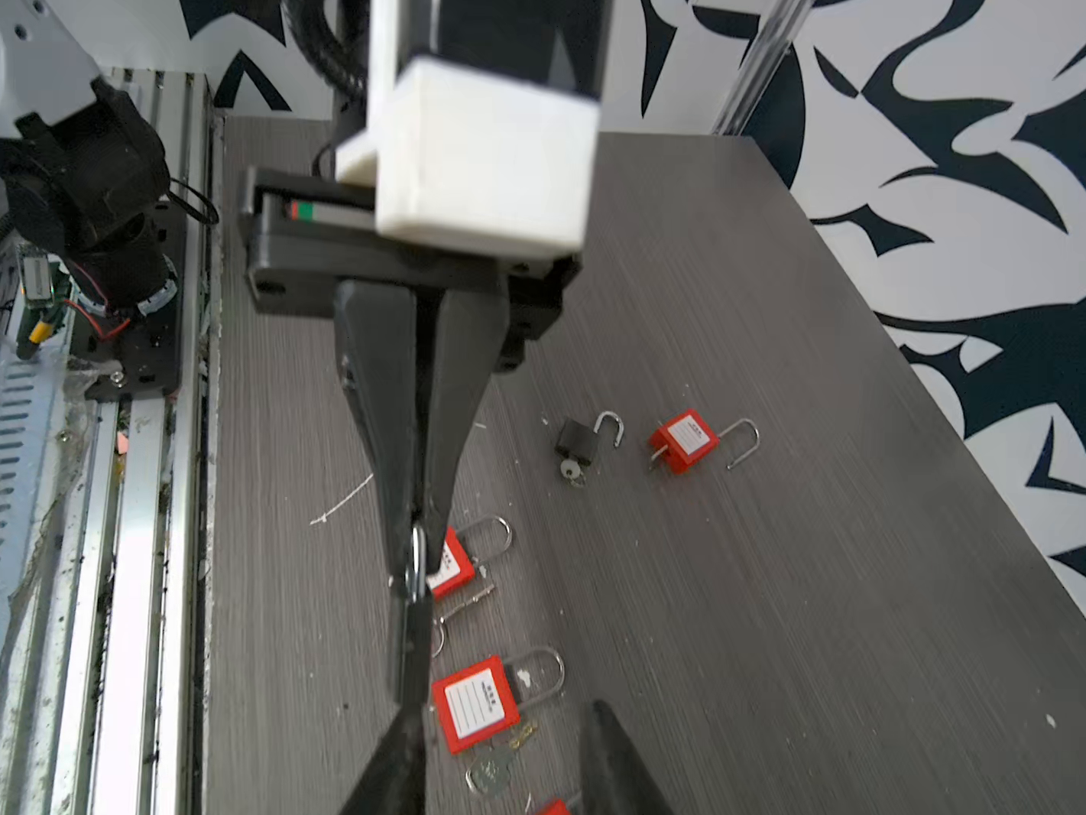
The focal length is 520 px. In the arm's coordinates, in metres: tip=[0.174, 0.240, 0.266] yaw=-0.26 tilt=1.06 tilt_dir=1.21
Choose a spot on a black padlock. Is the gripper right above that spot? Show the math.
Black padlock: at (578, 440)
Going straight down, the gripper lands at: (425, 772)
Offset right in the image ≈ 0.107 m
Offset up in the image ≈ 0.221 m
Image right, in the arm's axes = (cos(yaw), sin(yaw)) = (cos(-0.26), sin(-0.26)) = (0.966, -0.257)
Image up, in the arm's axes = (-sin(yaw), cos(yaw)) = (0.257, 0.966)
Move = offset right × image right + offset up × image up = 0.107 × (0.966, -0.257) + 0.221 × (0.257, 0.966) = (0.160, 0.186) m
Target = tip + move = (0.174, 0.240) + (0.160, 0.186) = (0.334, 0.426) m
Length of the move = √(0.160² + 0.186²) = 0.245 m
Lined up (within 0.02 m)? 0.245 ≥ 0.02, so no
